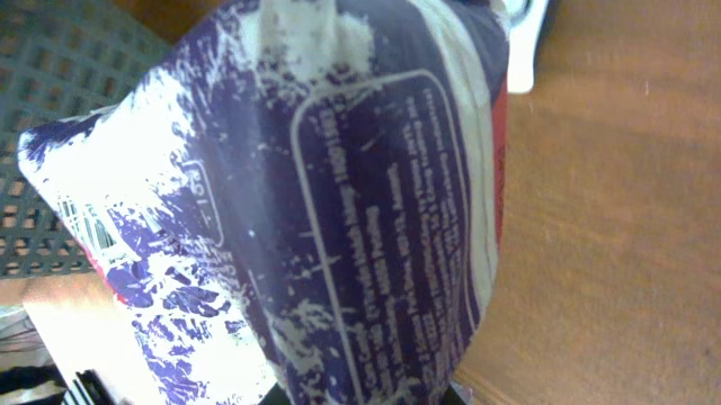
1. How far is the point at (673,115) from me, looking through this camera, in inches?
10.5 in
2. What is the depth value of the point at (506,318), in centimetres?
30.0 cm
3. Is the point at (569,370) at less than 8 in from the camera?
nope
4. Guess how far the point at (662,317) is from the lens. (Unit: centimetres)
25.0 cm
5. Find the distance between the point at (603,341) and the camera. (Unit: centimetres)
26.4 cm
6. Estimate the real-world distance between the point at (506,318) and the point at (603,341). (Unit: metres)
0.067 m
